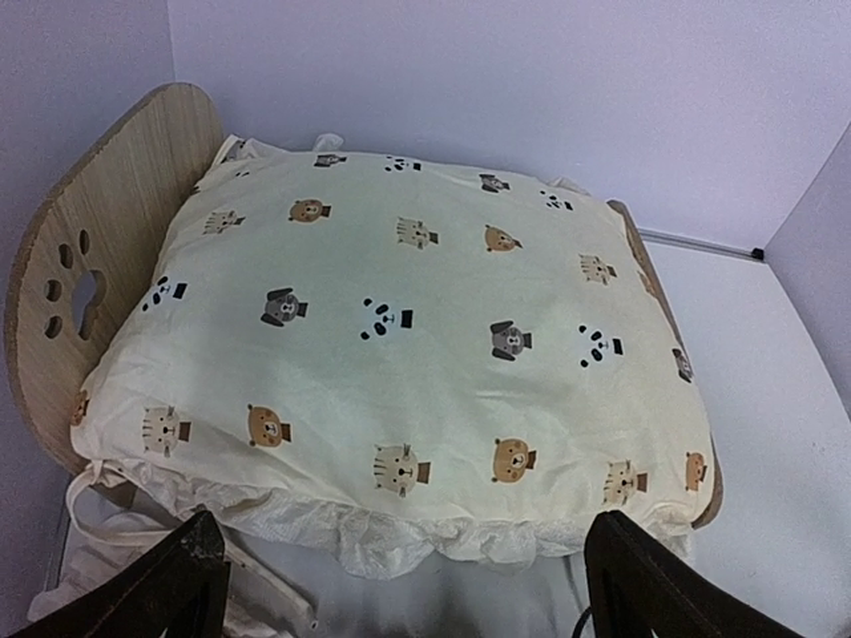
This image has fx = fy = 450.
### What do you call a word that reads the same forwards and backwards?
A palindrome

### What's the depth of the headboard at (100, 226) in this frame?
268 millimeters

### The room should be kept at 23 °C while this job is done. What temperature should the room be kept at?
The room should be kept at 23 °C.

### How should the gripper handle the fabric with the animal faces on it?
Pinch a loose edge gently and lift slowly so the fabric doesn't tear or snag.

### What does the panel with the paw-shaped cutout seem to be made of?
Wood or wood-look board

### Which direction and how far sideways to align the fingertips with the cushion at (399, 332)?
8 millimeters to the left

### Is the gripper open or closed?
The gripper is open, with its two black fingers wide apart.

